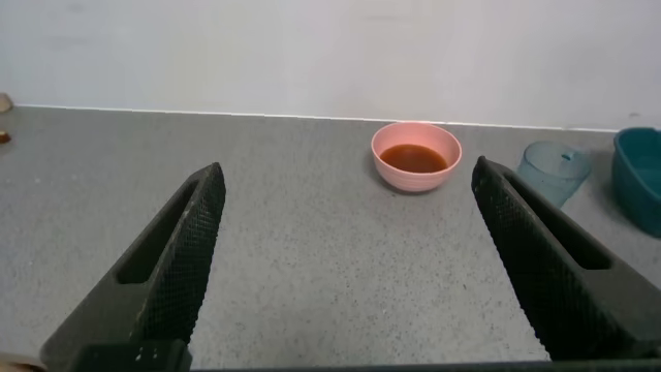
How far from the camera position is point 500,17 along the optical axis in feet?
1.920

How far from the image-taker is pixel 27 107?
0.880m

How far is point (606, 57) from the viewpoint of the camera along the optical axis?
23.54 inches

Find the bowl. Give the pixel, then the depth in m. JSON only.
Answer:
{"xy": [415, 181], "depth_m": 0.526}

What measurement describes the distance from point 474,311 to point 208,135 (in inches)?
24.20

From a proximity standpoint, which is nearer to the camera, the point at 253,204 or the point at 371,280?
the point at 371,280

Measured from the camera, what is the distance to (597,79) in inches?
24.53

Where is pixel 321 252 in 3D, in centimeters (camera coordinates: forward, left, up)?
(50.2, 0.4, -10.2)

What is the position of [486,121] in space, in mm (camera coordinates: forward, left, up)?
(714, -350, 136)

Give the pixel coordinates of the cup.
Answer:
[552,172]

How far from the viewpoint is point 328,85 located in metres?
0.720

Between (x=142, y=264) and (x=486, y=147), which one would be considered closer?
(x=142, y=264)

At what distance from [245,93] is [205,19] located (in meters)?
0.169

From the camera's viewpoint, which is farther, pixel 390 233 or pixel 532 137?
pixel 532 137

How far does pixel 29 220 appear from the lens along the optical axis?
0.579m

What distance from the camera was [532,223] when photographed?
8.9 cm

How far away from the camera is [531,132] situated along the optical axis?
2.266 ft

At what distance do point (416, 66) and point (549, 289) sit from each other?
653mm

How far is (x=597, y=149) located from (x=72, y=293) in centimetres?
93.2
